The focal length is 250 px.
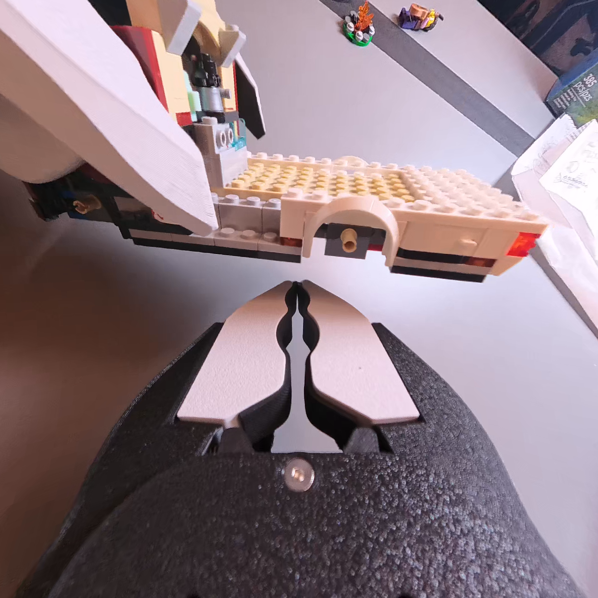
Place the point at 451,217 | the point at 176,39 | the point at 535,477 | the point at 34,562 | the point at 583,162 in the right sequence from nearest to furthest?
1. the point at 176,39
2. the point at 451,217
3. the point at 34,562
4. the point at 535,477
5. the point at 583,162

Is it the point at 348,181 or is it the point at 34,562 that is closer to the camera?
the point at 348,181

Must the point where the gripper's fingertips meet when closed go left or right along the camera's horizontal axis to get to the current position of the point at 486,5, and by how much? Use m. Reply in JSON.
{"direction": "right", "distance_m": 0.915}

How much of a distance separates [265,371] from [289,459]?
0.092 feet

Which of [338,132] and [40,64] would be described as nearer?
[40,64]

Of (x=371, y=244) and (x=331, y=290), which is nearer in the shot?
(x=371, y=244)

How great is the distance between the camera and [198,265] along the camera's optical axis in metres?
0.18

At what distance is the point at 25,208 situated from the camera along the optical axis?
0.498ft

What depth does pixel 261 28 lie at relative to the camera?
0.22m

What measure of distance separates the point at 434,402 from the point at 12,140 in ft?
0.42

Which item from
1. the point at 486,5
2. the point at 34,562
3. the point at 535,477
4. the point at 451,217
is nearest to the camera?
the point at 451,217

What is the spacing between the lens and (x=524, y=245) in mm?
92

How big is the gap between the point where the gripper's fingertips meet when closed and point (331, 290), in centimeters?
6.4

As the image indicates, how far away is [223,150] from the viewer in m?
0.09

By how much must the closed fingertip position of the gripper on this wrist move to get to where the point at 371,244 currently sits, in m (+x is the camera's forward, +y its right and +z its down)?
(-0.045, 0.029, -0.013)

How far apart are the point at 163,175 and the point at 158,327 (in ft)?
0.40

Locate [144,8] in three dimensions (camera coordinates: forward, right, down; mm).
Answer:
(61, -38, -71)

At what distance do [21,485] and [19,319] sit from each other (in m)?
0.09

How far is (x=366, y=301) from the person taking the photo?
0.21 m

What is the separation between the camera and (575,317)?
0.28 m

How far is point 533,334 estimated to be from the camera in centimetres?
25.9

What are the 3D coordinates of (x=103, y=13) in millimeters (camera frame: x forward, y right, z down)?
(94, -73, -107)

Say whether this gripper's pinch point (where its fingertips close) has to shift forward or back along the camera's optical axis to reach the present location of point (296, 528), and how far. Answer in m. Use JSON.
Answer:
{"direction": "back", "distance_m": 0.102}

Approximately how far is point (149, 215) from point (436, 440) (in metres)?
0.12

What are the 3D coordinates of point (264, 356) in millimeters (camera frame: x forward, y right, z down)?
(82, -11, 19)

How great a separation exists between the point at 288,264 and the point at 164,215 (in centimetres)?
12.7

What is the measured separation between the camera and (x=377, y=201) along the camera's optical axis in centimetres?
8.3
